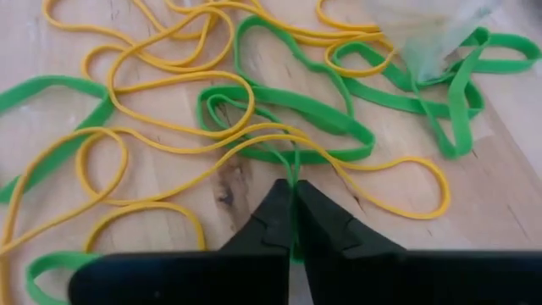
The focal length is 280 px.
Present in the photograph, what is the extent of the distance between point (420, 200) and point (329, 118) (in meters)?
0.05

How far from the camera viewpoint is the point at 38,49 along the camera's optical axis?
12.5 centimetres

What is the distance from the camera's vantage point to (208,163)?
0.11 meters

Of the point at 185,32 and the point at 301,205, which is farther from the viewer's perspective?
the point at 185,32

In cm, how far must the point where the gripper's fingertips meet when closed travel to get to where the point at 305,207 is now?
2.1

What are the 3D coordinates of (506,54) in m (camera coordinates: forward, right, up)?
(0.144, 0.124, 0.051)

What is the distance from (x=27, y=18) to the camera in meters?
0.13

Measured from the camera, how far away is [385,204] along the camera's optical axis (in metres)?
0.11

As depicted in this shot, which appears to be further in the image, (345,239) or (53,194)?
(53,194)

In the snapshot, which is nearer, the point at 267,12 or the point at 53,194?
the point at 53,194

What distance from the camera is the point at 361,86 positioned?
0.423ft

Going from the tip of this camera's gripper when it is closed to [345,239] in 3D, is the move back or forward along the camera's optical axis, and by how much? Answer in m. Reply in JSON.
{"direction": "back", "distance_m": 0.045}

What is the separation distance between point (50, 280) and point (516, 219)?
179 millimetres

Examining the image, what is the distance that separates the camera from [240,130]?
116mm

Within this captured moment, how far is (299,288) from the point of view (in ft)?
0.32

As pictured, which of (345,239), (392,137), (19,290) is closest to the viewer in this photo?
(345,239)

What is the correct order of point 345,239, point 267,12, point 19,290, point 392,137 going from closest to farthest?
1. point 345,239
2. point 19,290
3. point 392,137
4. point 267,12

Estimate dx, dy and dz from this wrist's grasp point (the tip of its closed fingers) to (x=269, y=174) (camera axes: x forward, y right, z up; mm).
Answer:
(3, -11, 9)

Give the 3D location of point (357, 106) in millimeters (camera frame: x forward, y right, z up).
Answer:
(127, 40, 21)

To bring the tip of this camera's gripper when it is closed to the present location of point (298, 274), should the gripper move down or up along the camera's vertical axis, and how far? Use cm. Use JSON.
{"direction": "down", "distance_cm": 2.6}

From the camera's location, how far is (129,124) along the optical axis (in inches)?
4.57

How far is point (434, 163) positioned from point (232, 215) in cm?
8.9

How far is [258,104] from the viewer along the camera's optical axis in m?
0.12

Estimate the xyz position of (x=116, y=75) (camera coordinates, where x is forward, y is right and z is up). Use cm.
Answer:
(12.4, -6.9, 3.4)

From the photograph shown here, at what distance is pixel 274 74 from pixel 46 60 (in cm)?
10.4

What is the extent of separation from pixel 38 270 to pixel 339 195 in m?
0.11

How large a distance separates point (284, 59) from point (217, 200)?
0.07 meters
